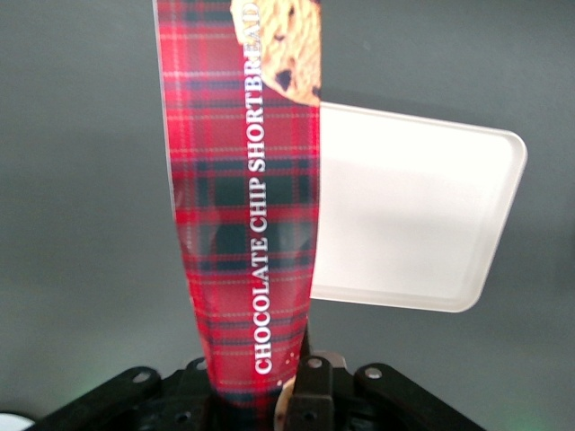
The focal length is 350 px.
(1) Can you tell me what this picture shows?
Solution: A black gripper holds a red tartan package of chocolate chip shortbread above a grey surface, with a white rectangular tray lying behind it.
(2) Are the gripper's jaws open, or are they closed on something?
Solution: The gripper is closed around the end of the shortbread package.
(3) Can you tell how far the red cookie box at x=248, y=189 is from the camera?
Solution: 0.083 meters.
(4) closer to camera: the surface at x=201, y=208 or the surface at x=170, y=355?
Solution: The surface at x=201, y=208.
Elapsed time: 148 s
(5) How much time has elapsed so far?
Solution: 148 seconds
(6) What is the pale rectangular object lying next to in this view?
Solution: It is next to the red plaid shortbread package, which partly covers its left side in this view.
